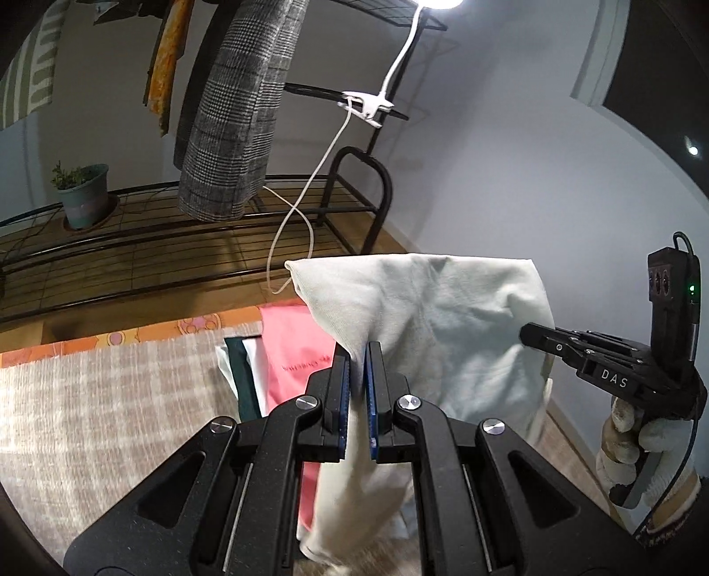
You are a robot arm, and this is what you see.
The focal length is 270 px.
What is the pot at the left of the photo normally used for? Holding a growing plant
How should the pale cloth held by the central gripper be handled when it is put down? Lower it gently onto a clear area and smooth it out before releasing it, so that it does not bunch up.
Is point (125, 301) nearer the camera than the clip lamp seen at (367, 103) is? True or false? False.
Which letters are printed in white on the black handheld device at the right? DAS
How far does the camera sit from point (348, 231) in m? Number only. 1.183
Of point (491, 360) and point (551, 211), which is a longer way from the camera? point (551, 211)
